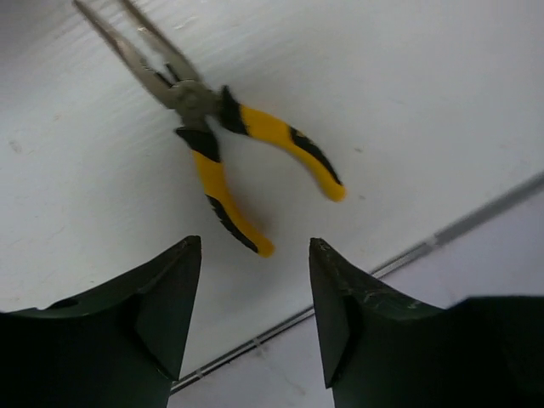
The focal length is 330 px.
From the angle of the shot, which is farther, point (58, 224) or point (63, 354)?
point (58, 224)

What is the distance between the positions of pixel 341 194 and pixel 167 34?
0.436 feet

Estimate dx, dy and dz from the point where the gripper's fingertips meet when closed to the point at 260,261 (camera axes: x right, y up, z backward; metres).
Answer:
(0.002, -0.021, -0.086)

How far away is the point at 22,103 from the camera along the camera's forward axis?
0.522 feet

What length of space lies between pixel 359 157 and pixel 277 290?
4.49 inches

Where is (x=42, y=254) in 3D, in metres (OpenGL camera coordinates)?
(-0.132, -0.028, -0.196)

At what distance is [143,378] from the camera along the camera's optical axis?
0.084m

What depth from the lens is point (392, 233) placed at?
253 mm

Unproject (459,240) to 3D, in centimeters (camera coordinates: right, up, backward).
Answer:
(15.8, -2.7, -27.0)

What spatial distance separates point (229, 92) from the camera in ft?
0.567

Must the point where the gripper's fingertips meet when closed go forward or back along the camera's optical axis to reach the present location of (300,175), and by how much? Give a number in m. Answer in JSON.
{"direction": "forward", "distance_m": 0.063}

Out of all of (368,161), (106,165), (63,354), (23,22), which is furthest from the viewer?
(368,161)

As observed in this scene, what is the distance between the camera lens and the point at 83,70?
6.25 inches

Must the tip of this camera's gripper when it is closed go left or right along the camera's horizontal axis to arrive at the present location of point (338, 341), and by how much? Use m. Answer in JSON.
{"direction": "right", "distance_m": 0.024}

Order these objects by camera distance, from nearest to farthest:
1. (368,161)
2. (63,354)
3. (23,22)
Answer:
(63,354)
(23,22)
(368,161)

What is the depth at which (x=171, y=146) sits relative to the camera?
18.5 centimetres

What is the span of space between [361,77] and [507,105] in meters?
0.114

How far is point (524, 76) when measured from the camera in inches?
8.52

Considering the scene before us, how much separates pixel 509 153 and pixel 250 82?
201 millimetres

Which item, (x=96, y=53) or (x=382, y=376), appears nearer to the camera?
(x=382, y=376)

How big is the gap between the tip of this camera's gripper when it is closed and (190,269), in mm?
30

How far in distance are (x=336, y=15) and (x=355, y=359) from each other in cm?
16.9

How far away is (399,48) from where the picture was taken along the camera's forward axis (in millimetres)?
189

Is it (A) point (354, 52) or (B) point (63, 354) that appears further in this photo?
(A) point (354, 52)

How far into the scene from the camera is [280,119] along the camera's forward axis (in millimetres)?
192

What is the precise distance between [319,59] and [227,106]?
0.058 meters

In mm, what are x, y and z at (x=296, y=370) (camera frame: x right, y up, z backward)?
(27, -146, -298)
